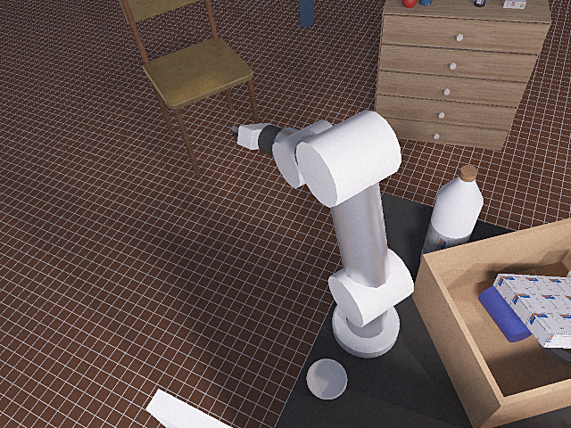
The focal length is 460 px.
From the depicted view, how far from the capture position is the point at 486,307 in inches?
38.00

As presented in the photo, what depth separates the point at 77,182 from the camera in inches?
96.29

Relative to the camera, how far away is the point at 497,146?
231.5cm

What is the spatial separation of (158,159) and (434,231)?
187.6 centimetres

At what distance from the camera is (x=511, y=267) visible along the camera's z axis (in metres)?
1.029

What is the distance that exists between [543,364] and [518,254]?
8.92 inches

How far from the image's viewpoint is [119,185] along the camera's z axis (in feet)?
7.896

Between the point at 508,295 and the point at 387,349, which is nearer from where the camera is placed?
the point at 508,295

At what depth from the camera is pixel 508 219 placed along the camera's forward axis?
206.6 centimetres

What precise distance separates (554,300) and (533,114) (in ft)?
6.475

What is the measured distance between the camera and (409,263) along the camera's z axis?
3.600 feet

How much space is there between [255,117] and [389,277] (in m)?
1.678

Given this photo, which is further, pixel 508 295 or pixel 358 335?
pixel 358 335

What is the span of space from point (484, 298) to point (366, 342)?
0.270 m

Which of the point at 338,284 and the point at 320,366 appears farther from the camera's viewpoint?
the point at 320,366

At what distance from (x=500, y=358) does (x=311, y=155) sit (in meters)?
0.621

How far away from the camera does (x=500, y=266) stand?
3.312 ft

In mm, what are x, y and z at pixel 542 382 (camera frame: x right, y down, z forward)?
(508, 334, 900)

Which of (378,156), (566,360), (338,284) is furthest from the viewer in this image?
(566,360)

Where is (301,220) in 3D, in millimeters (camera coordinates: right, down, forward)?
(74, 32, 2160)

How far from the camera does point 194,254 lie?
2.087 metres

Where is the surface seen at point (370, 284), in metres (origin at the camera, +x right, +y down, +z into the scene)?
(0.151, 0.125, 0.805)

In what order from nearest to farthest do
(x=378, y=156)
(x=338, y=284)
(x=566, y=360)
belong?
(x=378, y=156)
(x=338, y=284)
(x=566, y=360)
